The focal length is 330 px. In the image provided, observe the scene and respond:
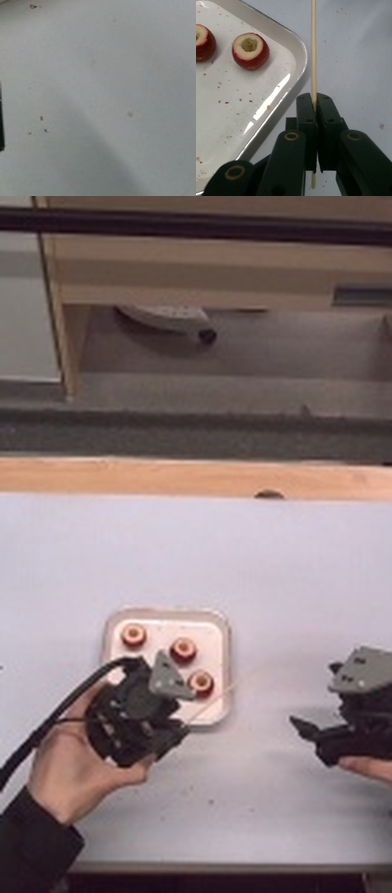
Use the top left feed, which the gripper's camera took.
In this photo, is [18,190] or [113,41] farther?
[113,41]

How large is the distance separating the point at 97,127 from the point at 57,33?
0.056m

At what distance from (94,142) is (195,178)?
2.01 inches

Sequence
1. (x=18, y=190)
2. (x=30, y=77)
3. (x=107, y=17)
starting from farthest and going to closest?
(x=107, y=17)
(x=30, y=77)
(x=18, y=190)

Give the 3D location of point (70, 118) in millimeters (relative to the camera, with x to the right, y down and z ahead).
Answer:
(-14, 10, 158)

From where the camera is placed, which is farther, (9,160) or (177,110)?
(177,110)

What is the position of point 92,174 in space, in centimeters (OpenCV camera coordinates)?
(-0.3, 3.4, 15.0)

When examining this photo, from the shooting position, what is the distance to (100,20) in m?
0.186

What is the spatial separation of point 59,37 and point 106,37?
0.026 meters

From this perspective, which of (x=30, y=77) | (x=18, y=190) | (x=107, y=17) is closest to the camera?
(x=18, y=190)

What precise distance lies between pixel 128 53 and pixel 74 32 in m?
0.032

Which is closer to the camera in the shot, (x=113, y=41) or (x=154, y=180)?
(x=154, y=180)

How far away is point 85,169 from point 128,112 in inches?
1.45

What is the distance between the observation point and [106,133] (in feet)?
0.521

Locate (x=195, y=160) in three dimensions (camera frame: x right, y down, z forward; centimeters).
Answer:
(4.7, 3.0, 16.4)

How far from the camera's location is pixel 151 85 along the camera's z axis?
6.91 inches

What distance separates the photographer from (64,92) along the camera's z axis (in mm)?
163

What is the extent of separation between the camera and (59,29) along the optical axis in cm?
17.7

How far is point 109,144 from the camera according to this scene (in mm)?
157

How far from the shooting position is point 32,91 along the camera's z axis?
0.521ft

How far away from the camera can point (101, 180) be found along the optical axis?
0.149 m

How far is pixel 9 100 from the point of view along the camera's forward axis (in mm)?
154
